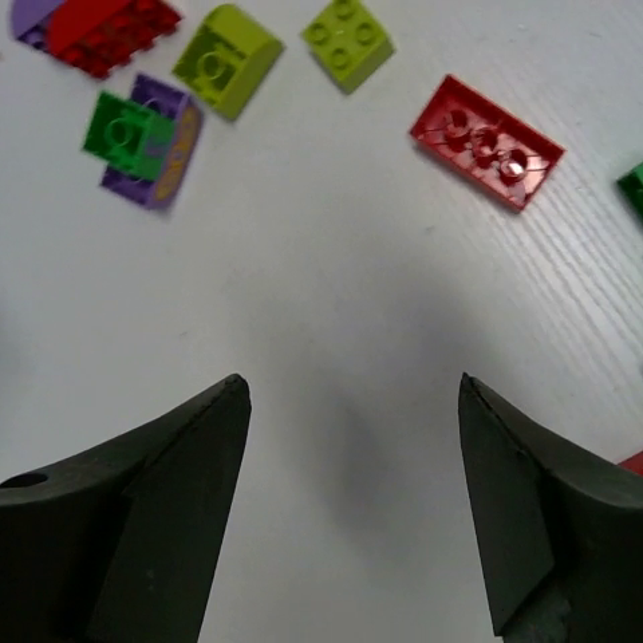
> To place a cup beside the yellow-green lego at pixel x=231, y=54 on the side away from the red lego at pixel x=477, y=137, should it go right or left of the yellow-green lego at pixel x=231, y=54 in the image? Return JSON.
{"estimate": "left"}
> With image x growing to the right, if the target is the red lego at pixel x=477, y=137 and the gripper is at the yellow-green lego at pixel x=231, y=54, is the error (target x minus gripper x) positive or negative? Return JSON.
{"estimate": "positive"}
